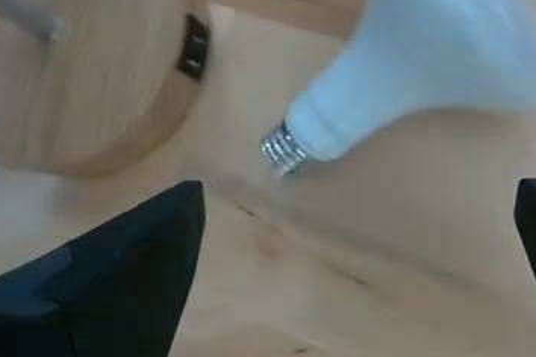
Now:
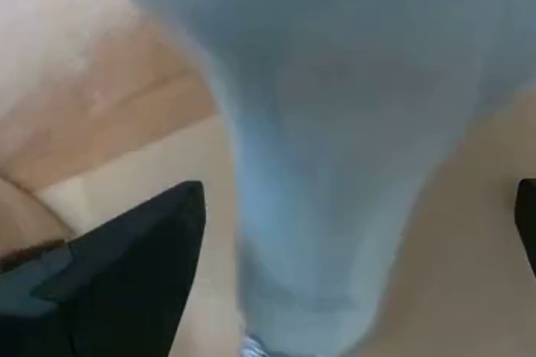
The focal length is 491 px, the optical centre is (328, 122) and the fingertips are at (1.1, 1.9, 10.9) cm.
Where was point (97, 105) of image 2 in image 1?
out of view
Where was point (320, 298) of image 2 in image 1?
[328, 122]
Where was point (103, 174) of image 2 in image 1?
[247, 19]
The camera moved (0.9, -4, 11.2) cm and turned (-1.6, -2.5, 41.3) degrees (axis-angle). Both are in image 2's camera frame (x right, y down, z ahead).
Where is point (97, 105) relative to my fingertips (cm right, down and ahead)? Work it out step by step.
Same point in image 1: out of view, so can't triangulate
Depth by eye ≈ 15.3 cm
Right of the camera = (x − centre x) × depth / focal length = (97 − 328) × 15.3 / 491 = -7.2 cm
Down from the camera = (y − centre y) × depth / focal length = (105 − 122) × 15.3 / 491 = -0.5 cm
From the fingertips = (right, down, depth) − fingertips = (-7.2, -0.5, 15.3) − (1.1, 1.9, 10.9) = (-8.3, -2.4, 4.4) cm
Would closing now pinch that exact spot? no
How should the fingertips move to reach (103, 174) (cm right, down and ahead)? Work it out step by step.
Same point in image 1: (247, 19)
Lens distortion: small
Without the rotation = (247, 19) rotated by (1.6, 2.5, -41.3) degrees = (215, 78)
Disparity in x = 215 − 103 = 112 px
Pixels from centre = 215 − 328 = -113 px
Depth = (focal length × move right − pixels from centre × move ahead) / disparity = (491 × 0.9 − (-113) × 11.2) / 112 = (441.9 − (-1265.6)) / 112 = 1707.5 / 112 = 15.2 cm
Right of the camera = (x − centre x) × depth / focal length = (103 − 328) × 15.2 / 491 = -7.0 cm
Down from the camera = (y − centre y) × depth / focal length = (174 − 122) × 15.2 / 491 = 1.6 cm
From the fingertips = (right, down, depth) − fingertips = (-7.0, 1.6, 15.2) − (1.1, 1.9, 10.9) = (-8.1, -0.3, 4.3) cm
Would closing now pinch that exact spot? no
